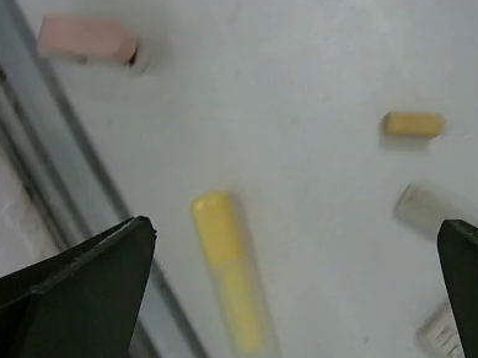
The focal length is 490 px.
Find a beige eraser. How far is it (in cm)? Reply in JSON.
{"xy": [412, 124], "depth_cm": 29.7}
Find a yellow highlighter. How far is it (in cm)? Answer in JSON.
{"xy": [230, 280], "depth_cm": 30.5}
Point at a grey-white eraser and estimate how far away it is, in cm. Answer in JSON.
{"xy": [427, 206], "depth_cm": 30.5}
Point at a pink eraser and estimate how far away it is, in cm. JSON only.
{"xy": [89, 38], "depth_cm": 28.7}
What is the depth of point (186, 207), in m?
0.315
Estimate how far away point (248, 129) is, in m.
0.318
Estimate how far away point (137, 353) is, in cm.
31.3
